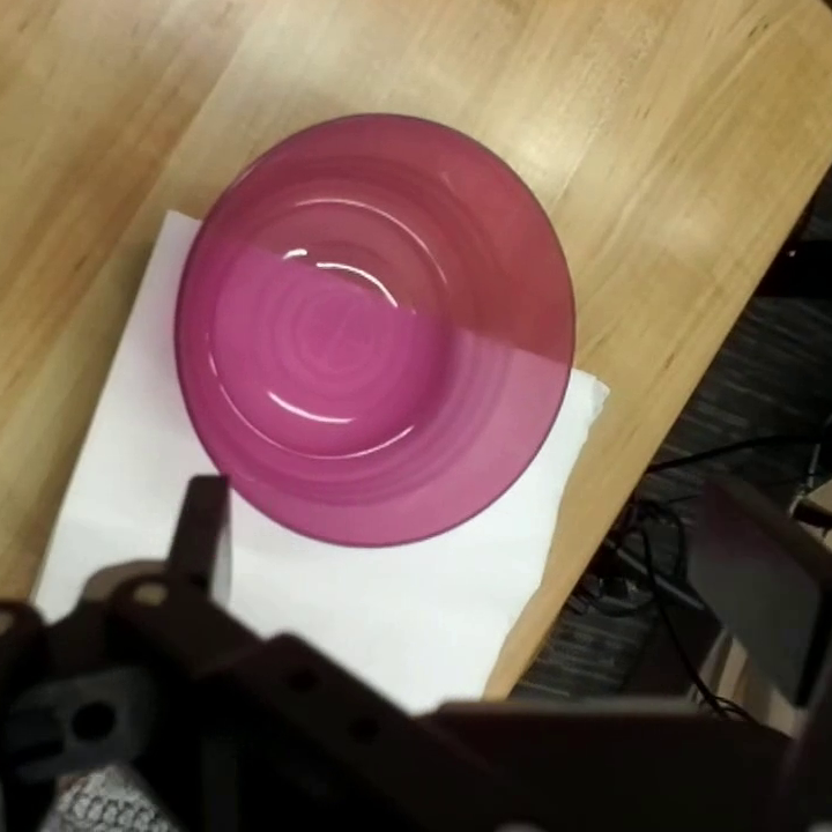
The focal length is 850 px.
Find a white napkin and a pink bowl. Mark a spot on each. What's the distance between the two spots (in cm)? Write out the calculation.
White napkin: pixel (408, 610), depth ~ 29.7 cm
Pink bowl: pixel (378, 307), depth ~ 27.2 cm
Difference across the image ~ 10.4 cm
Depth difference = 29.7 - 27.2 = 2.5 cm
Distance = sqrt(difference across the image**2 + depth difference**2) = sqrt(10.4**2 + 2.5**2) = 10.7 cm
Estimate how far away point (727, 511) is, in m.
0.15
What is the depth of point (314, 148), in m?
0.25
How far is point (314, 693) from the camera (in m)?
0.09
